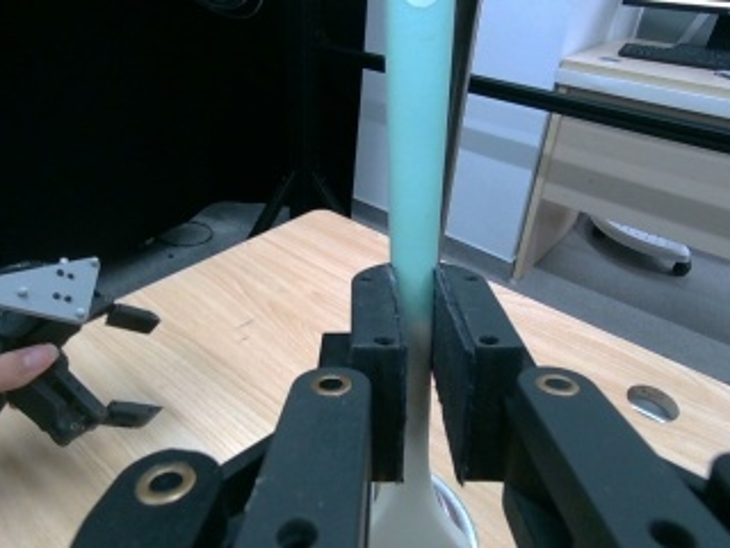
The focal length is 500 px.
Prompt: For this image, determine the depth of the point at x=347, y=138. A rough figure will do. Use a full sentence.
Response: The distance from the camera to the point at x=347, y=138 is 1.7 m.

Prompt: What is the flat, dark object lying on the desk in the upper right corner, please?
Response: It is a computer keyboard.

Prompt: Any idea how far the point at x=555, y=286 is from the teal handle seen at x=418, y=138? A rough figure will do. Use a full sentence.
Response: The direct distance between the point at x=555, y=286 and the teal handle seen at x=418, y=138 works out to 1.8 m.

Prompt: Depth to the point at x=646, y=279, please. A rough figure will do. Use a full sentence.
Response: From the viewpoint of this photo, the point at x=646, y=279 is 1.8 m away.

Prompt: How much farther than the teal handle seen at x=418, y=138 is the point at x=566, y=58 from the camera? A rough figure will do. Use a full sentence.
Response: Along the viewing axis, the point at x=566, y=58 lies beyond the teal handle seen at x=418, y=138 by 1.3 m.

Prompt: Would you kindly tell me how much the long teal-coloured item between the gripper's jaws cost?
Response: I'm sorry, but I can't tell its price from the photo.

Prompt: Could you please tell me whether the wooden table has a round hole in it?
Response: Yes, there is a round hole in the table top on the right side.

